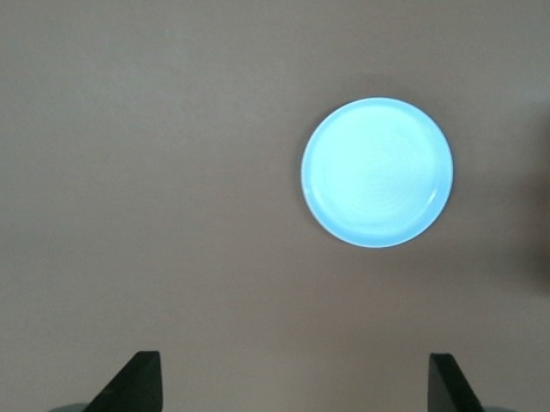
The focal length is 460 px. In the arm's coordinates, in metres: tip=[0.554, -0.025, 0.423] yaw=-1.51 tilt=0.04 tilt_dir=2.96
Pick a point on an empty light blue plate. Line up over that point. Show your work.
Empty light blue plate: at (378, 172)
Going straight down, the gripper lands at: (318, 216)
Offset right in the picture ≈ 0.077 m
Offset up in the picture ≈ 0.053 m
Picture right, in the arm's axes = (cos(yaw), sin(yaw)) = (cos(-1.51), sin(-1.51)) = (0.061, -0.998)
Picture up, in the arm's axes = (-sin(yaw), cos(yaw)) = (0.998, 0.061)
Move = offset right * picture right + offset up * picture up = 0.077 * (0.061, -0.998) + 0.053 * (0.998, 0.061) = (0.058, -0.074) m
Target = tip + move = (0.554, -0.025) + (0.058, -0.074) = (0.612, -0.099) m
Length of the move = sqrt(0.058^2 + (-0.074)^2) = 0.094 m
Already lined up (within 0.02 m)? 0.094 >= 0.02, so no
